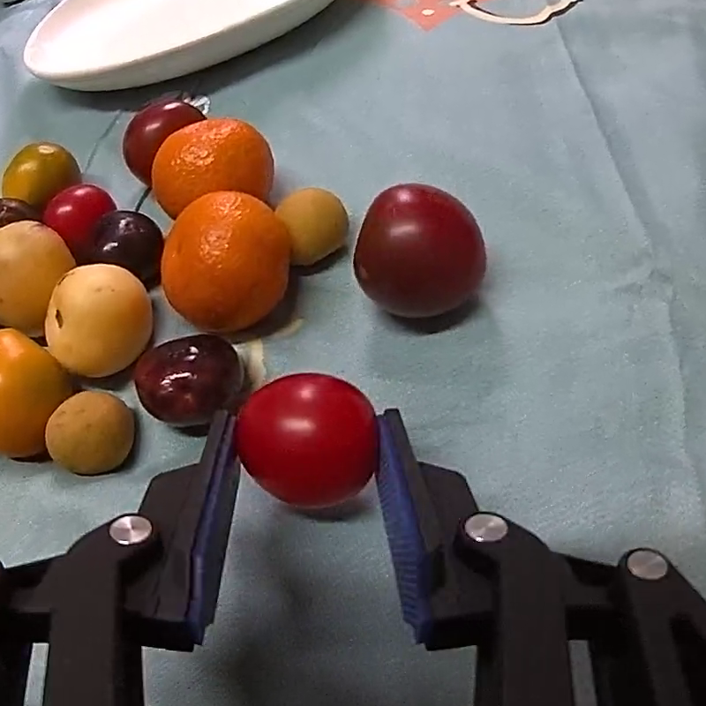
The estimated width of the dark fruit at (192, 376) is 32 mm.
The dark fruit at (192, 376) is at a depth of 147 mm.
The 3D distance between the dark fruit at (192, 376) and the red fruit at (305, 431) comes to 51 mm.
